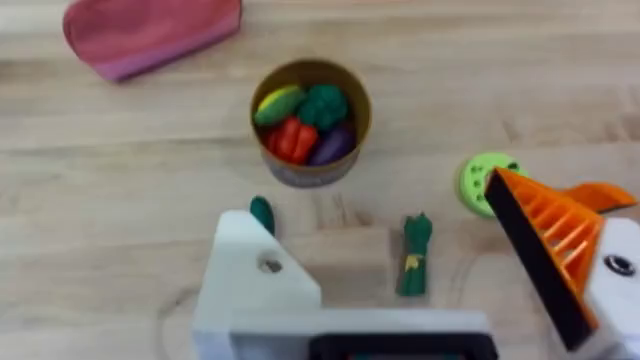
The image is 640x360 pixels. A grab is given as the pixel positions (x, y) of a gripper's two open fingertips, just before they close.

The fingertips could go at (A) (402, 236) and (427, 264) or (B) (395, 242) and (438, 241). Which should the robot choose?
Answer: B

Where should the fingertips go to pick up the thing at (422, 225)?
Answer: [[400, 250], [428, 256]]

